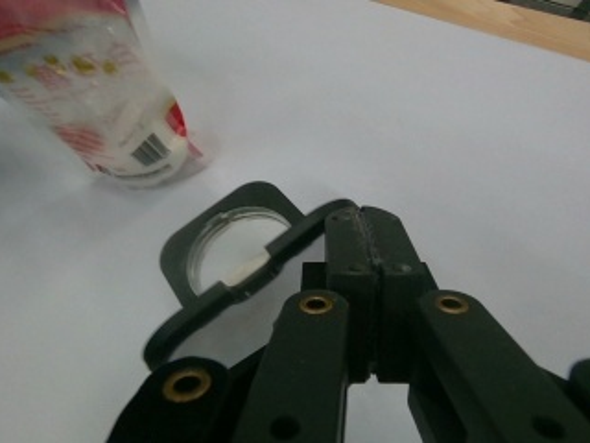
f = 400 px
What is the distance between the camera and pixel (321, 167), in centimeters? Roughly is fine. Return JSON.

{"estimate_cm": 33}

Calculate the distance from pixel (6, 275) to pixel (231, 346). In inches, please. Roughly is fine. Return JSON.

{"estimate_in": 9}

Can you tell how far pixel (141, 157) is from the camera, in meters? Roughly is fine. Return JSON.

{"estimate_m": 0.31}

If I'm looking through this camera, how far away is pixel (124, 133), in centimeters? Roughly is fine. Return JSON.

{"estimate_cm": 30}

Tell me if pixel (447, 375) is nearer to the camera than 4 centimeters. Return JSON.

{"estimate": false}

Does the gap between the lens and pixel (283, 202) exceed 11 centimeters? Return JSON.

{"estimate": true}

